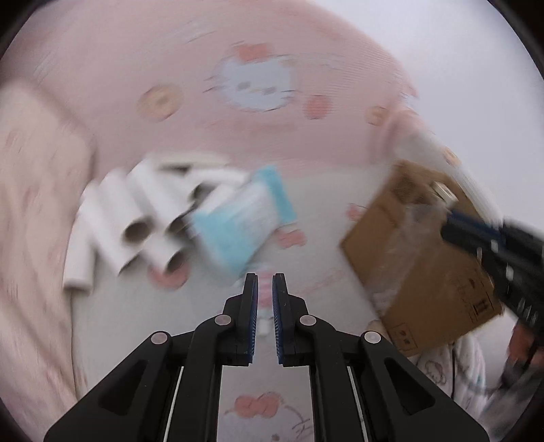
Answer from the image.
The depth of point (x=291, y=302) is 0.092 meters.
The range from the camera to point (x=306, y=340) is 0.069 meters.
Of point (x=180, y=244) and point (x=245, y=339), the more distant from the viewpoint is point (x=180, y=244).
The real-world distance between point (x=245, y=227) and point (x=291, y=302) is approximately 0.169 meters.
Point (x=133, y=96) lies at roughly 0.248 meters from the camera.
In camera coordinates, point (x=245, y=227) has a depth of 0.254 meters.
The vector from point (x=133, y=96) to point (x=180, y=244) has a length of 0.273 meters.
